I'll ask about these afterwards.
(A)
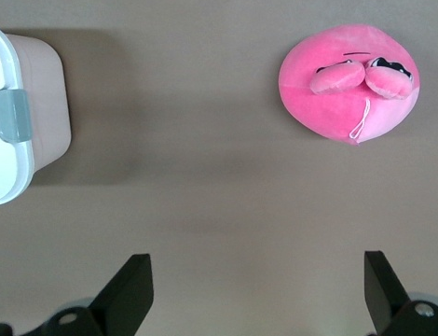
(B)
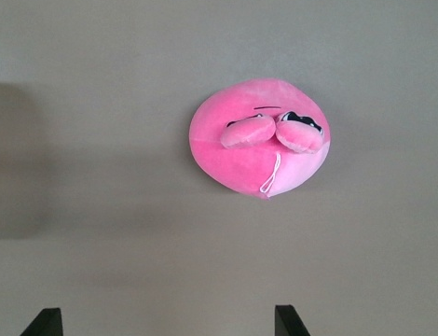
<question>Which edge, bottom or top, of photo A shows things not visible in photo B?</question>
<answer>bottom</answer>
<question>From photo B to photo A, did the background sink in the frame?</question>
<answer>no</answer>
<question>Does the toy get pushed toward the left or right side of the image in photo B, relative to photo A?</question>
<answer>left</answer>
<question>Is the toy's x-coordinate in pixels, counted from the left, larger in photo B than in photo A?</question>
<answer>no</answer>
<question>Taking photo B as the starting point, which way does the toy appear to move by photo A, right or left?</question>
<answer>right</answer>
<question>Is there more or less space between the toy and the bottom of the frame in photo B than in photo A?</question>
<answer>less</answer>
